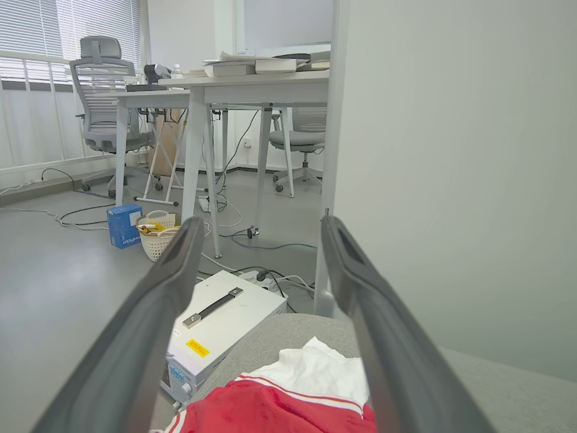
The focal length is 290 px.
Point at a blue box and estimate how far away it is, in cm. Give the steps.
Position in the image: (125, 214)
Opposite edges: (123, 206), (129, 245)
Size in the image = sqrt((129 - 123)^2 + (245 - 206)^2) = 39 px
Real size: about 21.5 cm
Distance from the camera = focal length * real size / size in the image = 290 * 21.5 / 39 = 159.9 cm
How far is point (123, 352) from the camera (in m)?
0.061
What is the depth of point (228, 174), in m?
3.281
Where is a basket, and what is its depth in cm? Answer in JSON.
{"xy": [154, 241], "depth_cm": 133.8}
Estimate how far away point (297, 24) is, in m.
2.751
